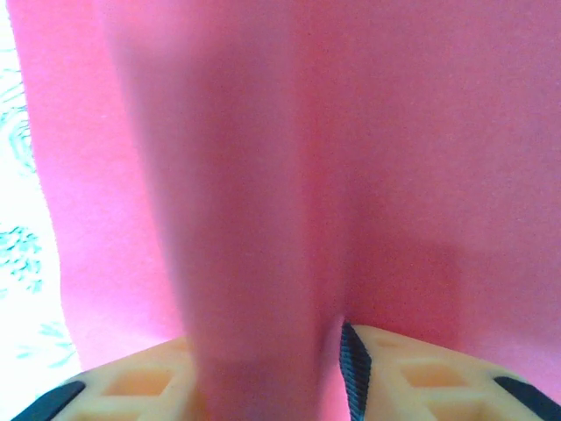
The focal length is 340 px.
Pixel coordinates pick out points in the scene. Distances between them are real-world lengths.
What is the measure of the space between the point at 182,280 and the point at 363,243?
44 mm

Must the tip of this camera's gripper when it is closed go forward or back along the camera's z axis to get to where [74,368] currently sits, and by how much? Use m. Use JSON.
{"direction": "forward", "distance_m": 0.019}

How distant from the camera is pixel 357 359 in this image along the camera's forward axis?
8.2cm

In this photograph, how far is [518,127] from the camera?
2.67 inches

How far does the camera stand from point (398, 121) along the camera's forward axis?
70 mm

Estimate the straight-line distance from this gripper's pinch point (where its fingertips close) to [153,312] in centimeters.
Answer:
3.8

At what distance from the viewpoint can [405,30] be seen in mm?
64

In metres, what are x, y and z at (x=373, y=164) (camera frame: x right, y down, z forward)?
(0.020, -0.010, 0.074)

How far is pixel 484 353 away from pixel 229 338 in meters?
0.066

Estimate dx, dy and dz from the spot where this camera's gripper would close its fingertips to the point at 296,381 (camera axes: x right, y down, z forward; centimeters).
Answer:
(0.2, 0.4, -1.4)

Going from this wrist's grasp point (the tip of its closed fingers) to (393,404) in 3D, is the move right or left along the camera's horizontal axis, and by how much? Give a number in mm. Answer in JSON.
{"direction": "right", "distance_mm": 18}

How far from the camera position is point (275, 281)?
0.075 metres

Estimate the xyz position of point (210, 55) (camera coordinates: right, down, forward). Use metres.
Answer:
(-0.014, -0.030, 0.066)

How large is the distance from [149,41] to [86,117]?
25 millimetres

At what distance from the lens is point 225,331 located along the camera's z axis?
0.074 metres

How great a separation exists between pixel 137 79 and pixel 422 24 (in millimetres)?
58

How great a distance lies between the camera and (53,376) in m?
0.115

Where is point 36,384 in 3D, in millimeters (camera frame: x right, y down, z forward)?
(-86, 61, 118)

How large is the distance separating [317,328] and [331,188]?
0.035 meters

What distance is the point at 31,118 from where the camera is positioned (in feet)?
0.269

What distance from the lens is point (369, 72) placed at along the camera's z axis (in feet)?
0.221

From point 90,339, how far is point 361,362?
0.273 ft
